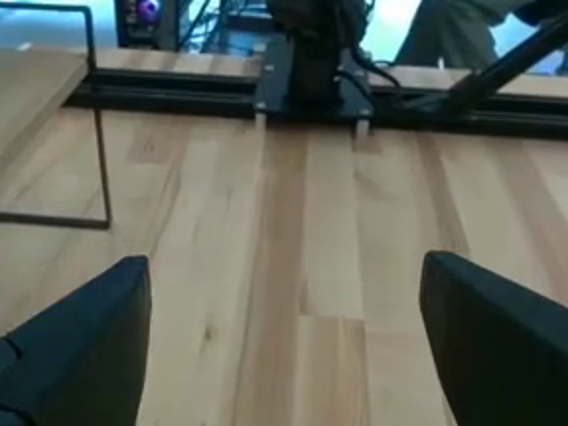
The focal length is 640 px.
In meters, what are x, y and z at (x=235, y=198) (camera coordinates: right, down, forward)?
(-0.044, -0.014, 0.565)

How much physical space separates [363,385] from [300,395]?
0.131 ft

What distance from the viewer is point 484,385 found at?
0.09m

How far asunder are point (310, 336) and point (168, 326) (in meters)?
0.10

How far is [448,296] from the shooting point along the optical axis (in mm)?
99

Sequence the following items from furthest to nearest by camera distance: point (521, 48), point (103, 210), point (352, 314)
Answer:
point (521, 48), point (103, 210), point (352, 314)

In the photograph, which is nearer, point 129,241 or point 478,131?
point 129,241

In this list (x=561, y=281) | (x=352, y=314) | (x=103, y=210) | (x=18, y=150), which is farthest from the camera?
(x=103, y=210)

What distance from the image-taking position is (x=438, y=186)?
1.977ft

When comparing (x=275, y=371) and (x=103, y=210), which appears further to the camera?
(x=103, y=210)

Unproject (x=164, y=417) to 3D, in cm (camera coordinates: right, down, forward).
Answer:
(-6.9, 11.6, 36.8)

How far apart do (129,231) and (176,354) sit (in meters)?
0.14

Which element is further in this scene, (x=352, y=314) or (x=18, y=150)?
(x=352, y=314)

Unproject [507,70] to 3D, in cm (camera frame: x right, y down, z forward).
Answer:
(22.4, -14.5, 65.6)

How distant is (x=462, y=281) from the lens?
95mm

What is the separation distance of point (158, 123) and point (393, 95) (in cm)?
26.1

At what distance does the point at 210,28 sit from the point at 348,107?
2.31m

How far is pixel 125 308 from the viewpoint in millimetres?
86

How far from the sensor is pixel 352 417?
38.0 centimetres

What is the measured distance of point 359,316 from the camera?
45.0 cm

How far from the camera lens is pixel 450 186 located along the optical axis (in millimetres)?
604

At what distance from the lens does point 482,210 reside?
0.57 m

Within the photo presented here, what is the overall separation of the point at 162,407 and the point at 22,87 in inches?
8.30
